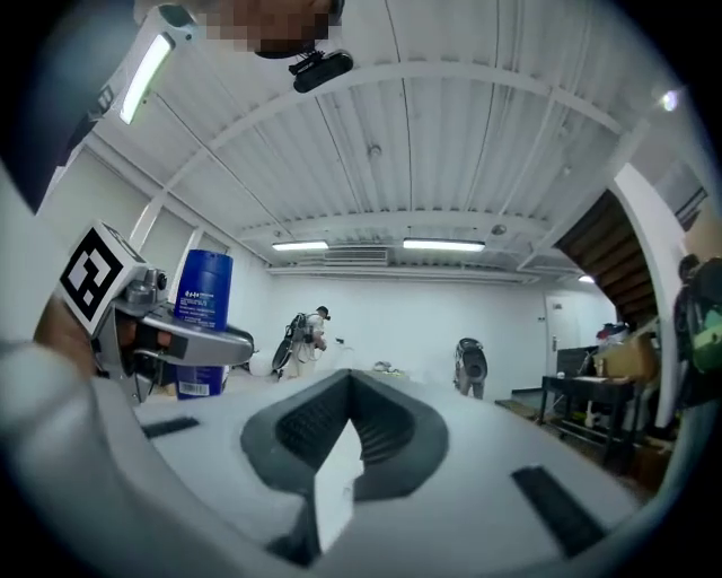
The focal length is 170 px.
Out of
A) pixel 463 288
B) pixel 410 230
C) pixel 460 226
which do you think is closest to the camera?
pixel 460 226

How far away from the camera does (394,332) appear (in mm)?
3263

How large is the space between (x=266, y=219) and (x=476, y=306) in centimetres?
430.0

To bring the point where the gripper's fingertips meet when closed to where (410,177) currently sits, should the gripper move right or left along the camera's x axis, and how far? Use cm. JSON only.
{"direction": "right", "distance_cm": 65.2}

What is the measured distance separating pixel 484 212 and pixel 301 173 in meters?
2.412

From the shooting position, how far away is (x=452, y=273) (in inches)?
111.33

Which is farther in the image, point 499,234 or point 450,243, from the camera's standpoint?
point 450,243

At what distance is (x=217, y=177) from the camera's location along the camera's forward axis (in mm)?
1780

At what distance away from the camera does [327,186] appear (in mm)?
1959

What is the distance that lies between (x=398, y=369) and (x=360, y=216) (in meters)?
2.786

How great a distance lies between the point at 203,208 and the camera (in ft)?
7.726

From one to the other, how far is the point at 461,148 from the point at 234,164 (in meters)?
2.588

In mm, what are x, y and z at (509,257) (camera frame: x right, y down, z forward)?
(2961, -563, 2517)

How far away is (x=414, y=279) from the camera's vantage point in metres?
3.395

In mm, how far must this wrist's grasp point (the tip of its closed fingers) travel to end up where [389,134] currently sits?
1871

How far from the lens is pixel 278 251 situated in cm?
380.6

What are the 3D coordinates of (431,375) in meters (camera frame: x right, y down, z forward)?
(1.496, 1.652, 2.837)

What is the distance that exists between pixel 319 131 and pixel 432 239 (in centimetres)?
186.6

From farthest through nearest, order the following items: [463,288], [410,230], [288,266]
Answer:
[288,266]
[463,288]
[410,230]

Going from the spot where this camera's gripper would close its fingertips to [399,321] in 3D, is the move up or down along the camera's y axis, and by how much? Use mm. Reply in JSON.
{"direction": "down", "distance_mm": 614}

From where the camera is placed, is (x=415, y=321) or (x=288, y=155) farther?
(x=415, y=321)

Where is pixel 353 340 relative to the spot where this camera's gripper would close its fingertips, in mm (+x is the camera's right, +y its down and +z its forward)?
(37, 1036, 3328)

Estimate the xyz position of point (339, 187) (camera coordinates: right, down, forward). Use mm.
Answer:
(-165, -1257, 1962)

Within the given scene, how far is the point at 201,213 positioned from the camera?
2.496 meters

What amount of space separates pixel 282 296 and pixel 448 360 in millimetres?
4059

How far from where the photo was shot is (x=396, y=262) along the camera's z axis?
3639 millimetres

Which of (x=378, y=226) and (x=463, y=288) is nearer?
(x=378, y=226)
